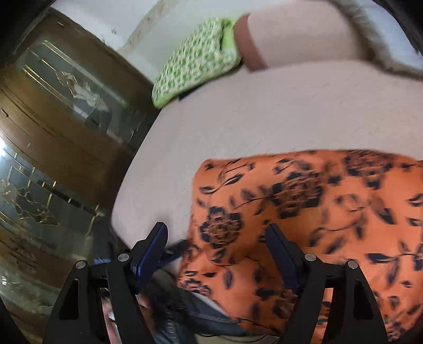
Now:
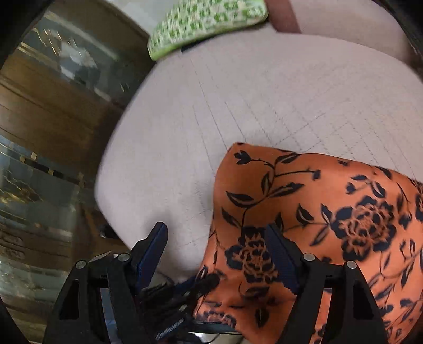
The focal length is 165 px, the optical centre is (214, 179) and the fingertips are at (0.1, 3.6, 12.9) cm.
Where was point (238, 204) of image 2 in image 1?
[205, 193]
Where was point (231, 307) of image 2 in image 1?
[205, 275]
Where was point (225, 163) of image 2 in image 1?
[199, 173]
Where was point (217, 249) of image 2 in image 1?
[193, 227]
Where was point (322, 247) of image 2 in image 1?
[262, 214]
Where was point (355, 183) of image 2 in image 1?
[280, 166]
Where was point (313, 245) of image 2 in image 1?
[256, 214]
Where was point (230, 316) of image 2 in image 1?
[207, 285]
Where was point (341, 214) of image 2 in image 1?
[274, 189]
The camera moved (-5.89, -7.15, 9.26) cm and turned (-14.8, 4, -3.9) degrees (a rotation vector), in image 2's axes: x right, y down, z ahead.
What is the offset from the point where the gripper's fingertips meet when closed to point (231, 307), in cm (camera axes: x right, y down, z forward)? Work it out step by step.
In image 1: (205, 275)
Lens distortion: too large to triangulate
Estimated depth: about 15.4 cm
Right of the camera: about 2.2 cm
Down from the camera: about 15.6 cm
From the fingertips = (right, down, depth) - fingertips = (2.2, 15.6, 15.4) - (0.1, 3.6, 12.9) = (2.1, 12.0, 2.5) cm
Would closing now pinch that exact spot? no
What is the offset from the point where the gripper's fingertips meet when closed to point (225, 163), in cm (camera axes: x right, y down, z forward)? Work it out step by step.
In image 1: (199, 173)
Lens distortion: small
Corrected for the turn = (199, 173) rotated by (14.8, -4, 3.9) degrees = (188, 127)
Parallax in x = 188 - 225 = -37 px
Pixels from centre = 188 - 214 = -26 px
Depth = (focal length * move right - pixels from centre * move ahead) / parallax = (165 * (-5.89) - (-26) * 9.26) / (-37) = (-971.85 - (-240.76)) / (-37) = -731.09 / (-37) = 19.8 cm
Right of the camera = (x - centre x) * depth / focal length = (225 - 214) * 19.8 / 165 = 1.3 cm
Down from the camera = (y - centre y) * depth / focal length = (163 - 179) * 19.8 / 165 = -1.9 cm
From the fingertips = (right, down, depth) - fingertips = (1.3, -1.9, 19.8) - (0.1, 3.6, 12.9) = (1.2, -5.5, 6.9) cm
Would closing now pinch that exact spot? no
